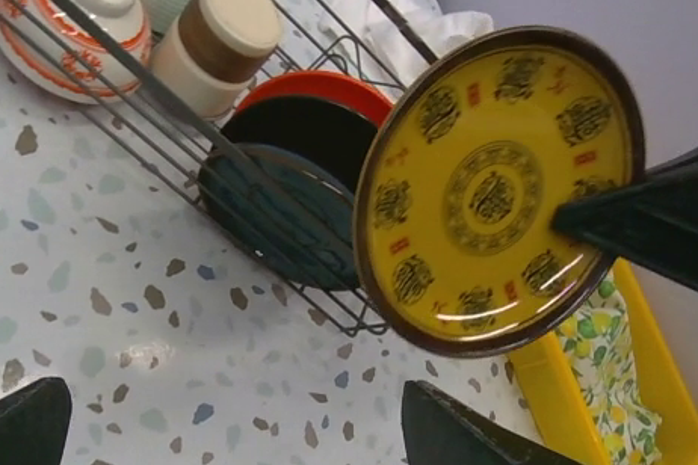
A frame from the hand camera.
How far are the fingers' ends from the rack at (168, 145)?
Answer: About 35.9 cm.
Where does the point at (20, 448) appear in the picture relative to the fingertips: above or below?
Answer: Below.
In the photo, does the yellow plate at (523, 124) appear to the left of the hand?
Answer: Nope.
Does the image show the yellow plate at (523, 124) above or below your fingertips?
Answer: Above.
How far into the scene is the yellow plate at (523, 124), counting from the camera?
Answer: About 26.7 cm.
